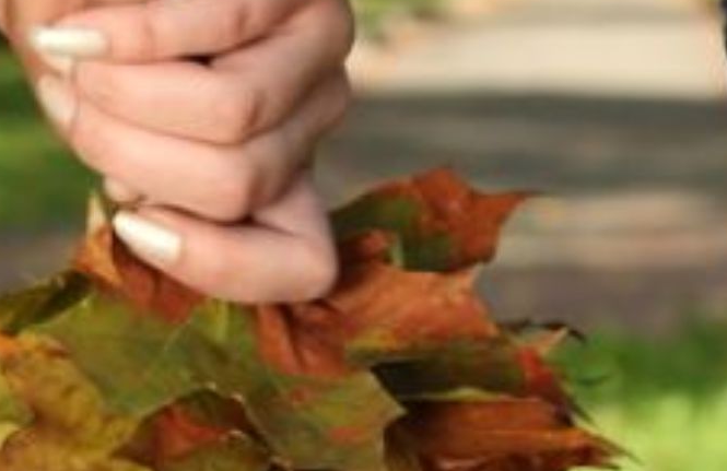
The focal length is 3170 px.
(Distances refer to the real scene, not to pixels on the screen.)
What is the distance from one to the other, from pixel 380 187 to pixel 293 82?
143 mm

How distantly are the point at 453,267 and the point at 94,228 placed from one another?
22cm

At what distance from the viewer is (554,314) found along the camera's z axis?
390 inches

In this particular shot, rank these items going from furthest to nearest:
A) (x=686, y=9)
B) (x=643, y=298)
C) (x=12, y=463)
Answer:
(x=686, y=9) > (x=643, y=298) > (x=12, y=463)

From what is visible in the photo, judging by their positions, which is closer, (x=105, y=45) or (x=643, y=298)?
(x=105, y=45)

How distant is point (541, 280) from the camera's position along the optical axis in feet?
35.2

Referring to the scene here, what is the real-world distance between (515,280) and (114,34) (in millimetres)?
9064

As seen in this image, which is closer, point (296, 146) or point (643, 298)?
point (296, 146)

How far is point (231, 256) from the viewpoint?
1.68 meters

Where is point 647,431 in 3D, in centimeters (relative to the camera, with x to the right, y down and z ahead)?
(64, 44, 719)

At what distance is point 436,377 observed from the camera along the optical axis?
1718 millimetres

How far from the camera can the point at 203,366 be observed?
1674 millimetres

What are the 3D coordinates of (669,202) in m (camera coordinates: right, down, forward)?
(1.32, -0.14, 13.77)

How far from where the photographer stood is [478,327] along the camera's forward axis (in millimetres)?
1709

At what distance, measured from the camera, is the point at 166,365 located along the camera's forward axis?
1664mm

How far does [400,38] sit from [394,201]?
83.0 ft

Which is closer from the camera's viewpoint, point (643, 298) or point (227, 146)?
point (227, 146)

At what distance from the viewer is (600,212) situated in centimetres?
1328

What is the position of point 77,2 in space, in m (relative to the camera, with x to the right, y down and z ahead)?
(-0.17, -0.14, 1.85)

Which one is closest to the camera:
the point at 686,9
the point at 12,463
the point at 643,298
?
the point at 12,463

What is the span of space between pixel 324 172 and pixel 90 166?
1339 centimetres

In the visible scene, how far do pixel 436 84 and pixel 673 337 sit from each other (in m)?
12.6

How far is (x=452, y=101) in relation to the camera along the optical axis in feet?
65.8
